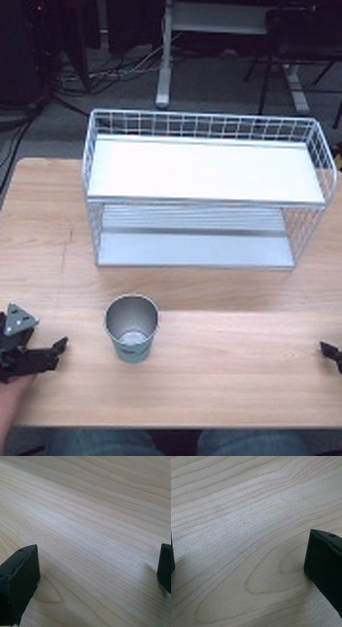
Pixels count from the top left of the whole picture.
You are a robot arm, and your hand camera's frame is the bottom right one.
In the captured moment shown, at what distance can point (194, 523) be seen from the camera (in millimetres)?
113

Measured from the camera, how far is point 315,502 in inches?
5.29

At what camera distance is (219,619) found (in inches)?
3.60

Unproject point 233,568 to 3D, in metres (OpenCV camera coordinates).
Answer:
(-0.014, 0.016, 0.105)

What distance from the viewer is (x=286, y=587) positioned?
10.5 cm

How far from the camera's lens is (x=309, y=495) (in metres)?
0.137

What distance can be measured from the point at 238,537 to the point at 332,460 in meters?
0.102

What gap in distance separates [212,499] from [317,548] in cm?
7.4

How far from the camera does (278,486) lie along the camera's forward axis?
0.136 meters

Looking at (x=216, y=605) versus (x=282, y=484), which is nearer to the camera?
(x=216, y=605)

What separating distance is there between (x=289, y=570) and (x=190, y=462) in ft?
0.354

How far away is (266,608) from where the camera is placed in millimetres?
98

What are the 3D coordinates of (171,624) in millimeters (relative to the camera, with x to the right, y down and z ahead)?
(-43, 42, 86)

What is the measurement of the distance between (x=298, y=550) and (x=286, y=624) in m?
0.043

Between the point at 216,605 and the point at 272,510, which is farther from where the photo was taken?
the point at 272,510

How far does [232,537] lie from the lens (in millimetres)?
113

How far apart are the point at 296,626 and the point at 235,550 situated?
0.171 ft

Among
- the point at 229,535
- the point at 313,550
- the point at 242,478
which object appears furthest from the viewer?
the point at 242,478

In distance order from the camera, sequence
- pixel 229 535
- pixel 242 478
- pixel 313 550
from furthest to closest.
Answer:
pixel 242 478
pixel 229 535
pixel 313 550

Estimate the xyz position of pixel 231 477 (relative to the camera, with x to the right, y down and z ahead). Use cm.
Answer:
(-1.9, -4.7, 13.5)

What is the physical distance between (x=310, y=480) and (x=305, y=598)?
0.282ft

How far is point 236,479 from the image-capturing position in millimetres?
134

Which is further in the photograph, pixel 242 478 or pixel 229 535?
pixel 242 478
